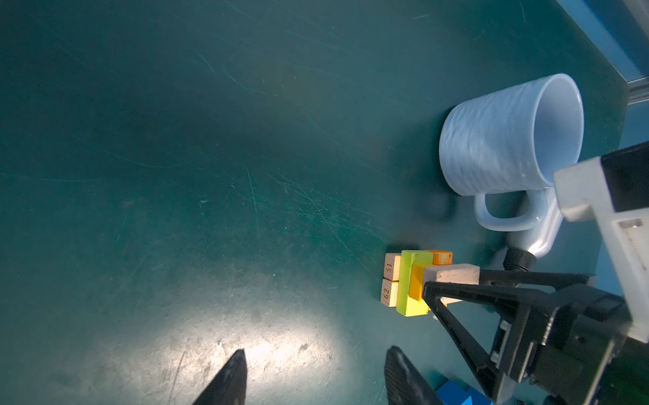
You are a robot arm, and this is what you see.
[request] Which object lies further away from the lens, the surface at (223, 54) or the white mug at (508, 139)?
[reply] white mug at (508, 139)
[request] Compute the depth of the surface at (137, 331) in camera coordinates. I need it in meters. Roughly is fine.
[reply] 0.15
[request] The surface at (339, 317) is how far from the camera? I need it in meters. Roughly is fine.
[reply] 0.22
[request] How far is the surface at (402, 63) from me, looking through this camera? I need it in meters. Roughly is fine.
[reply] 0.25
